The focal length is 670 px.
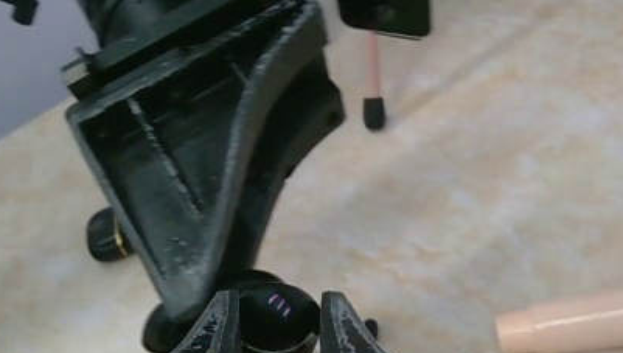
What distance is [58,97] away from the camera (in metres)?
0.81

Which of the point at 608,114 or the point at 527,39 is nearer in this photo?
the point at 608,114

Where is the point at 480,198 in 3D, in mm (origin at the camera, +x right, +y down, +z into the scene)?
(124, 17, 496)

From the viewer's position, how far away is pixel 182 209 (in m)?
0.23

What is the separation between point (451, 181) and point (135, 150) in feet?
1.06

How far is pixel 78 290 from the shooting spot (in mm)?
525

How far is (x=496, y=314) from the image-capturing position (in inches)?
16.50

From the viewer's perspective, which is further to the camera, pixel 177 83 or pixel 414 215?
pixel 414 215

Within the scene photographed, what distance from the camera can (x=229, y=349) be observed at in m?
0.11

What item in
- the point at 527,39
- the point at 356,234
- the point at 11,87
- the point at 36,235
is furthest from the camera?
the point at 11,87

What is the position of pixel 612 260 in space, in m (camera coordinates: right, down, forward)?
(0.193, 0.054, 0.429)

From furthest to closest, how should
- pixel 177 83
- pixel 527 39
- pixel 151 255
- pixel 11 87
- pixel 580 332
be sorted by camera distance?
pixel 11 87 → pixel 527 39 → pixel 580 332 → pixel 177 83 → pixel 151 255

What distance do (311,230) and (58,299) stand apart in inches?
8.18

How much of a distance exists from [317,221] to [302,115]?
0.24 m

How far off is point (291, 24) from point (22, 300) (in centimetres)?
39.6

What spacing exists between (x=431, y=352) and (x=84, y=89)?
10.60 inches

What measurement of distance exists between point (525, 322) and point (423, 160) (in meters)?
0.19

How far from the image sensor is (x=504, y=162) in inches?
20.35

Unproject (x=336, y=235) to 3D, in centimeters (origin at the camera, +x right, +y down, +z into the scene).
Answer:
(1.8, 4.5, 50.2)

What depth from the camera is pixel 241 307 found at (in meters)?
0.14

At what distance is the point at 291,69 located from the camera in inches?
9.91

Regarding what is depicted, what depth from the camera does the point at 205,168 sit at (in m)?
0.23

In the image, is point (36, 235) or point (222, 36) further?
point (36, 235)
